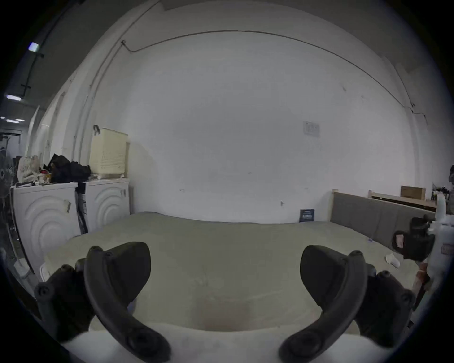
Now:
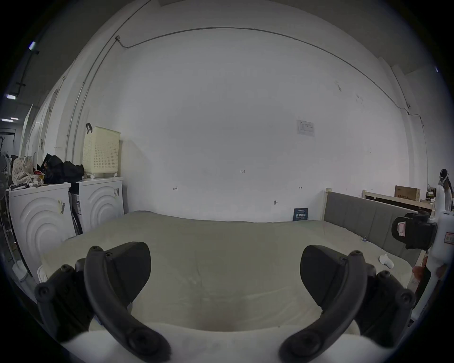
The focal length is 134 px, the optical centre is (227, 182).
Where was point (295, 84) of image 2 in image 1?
[300, 86]
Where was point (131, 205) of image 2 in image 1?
[137, 206]
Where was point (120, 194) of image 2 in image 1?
[126, 195]
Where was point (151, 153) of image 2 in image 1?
[158, 154]
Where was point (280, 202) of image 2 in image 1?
[287, 204]
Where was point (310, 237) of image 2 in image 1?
[316, 238]
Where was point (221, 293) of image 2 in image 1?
[226, 293]
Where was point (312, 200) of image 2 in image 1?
[318, 201]
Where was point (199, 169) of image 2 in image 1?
[205, 171]
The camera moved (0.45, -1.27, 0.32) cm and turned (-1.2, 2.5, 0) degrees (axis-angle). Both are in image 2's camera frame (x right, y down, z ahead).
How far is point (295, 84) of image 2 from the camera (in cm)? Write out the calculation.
Same point in image 1: (300, 86)
Lens distortion: too large to triangulate
Depth ≈ 118.3 cm
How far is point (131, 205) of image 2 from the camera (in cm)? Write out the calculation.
Same point in image 1: (137, 206)
Lens distortion: too large to triangulate
Depth ≈ 127.6 cm
